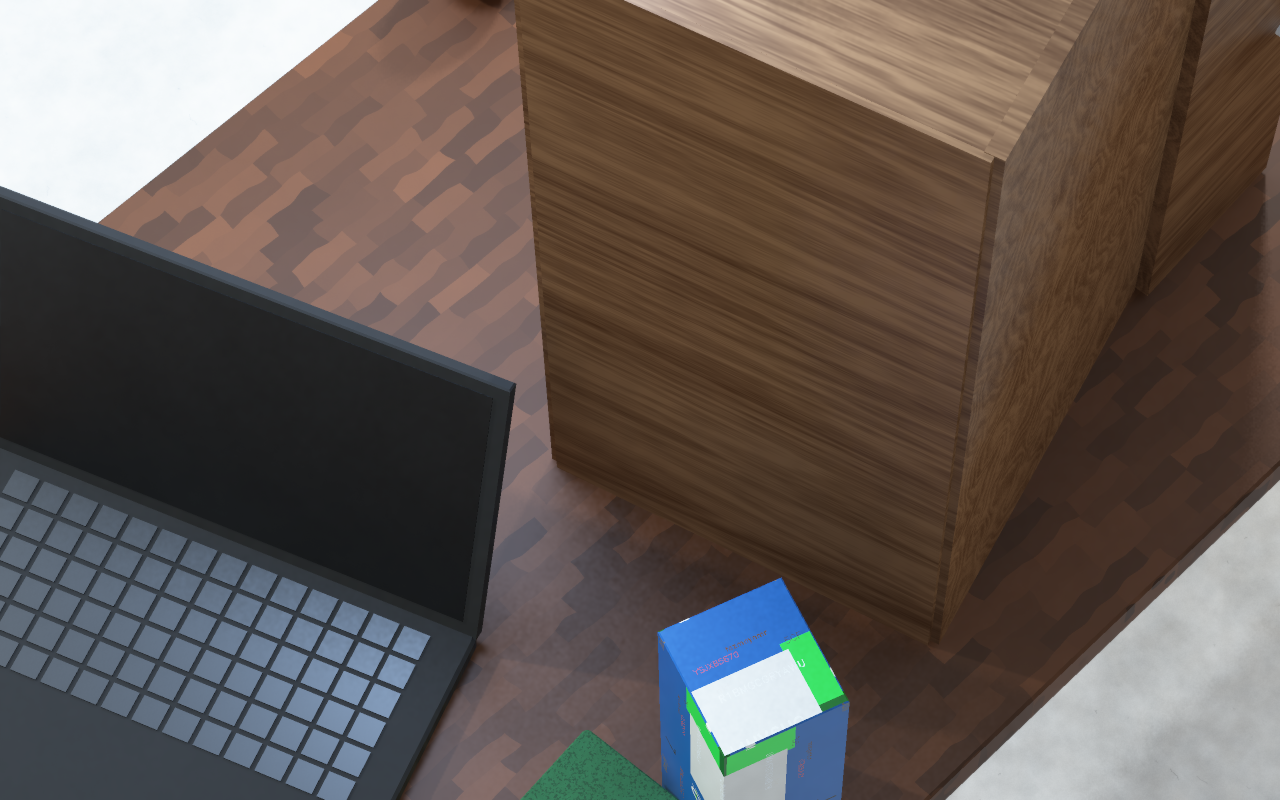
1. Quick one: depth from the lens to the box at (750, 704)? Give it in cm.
about 177 cm
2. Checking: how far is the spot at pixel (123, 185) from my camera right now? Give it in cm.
about 309 cm
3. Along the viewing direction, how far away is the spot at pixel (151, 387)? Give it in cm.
about 198 cm
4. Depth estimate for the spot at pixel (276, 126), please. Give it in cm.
about 218 cm
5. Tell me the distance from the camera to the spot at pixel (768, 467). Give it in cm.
about 192 cm
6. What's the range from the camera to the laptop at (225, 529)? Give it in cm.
about 203 cm
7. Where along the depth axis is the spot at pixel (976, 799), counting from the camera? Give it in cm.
about 281 cm
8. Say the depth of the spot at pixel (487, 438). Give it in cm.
about 190 cm
